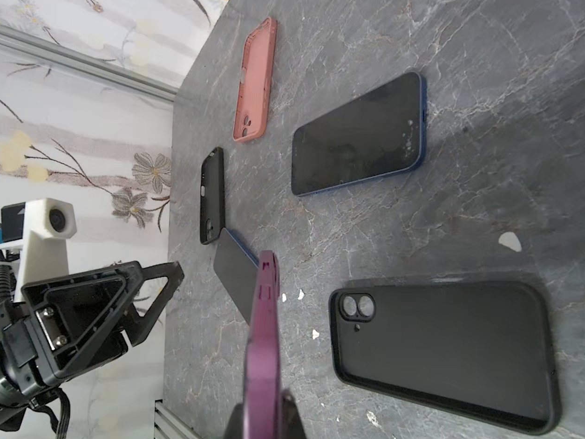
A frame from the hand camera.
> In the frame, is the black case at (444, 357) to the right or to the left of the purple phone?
right
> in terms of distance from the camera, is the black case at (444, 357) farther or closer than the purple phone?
farther
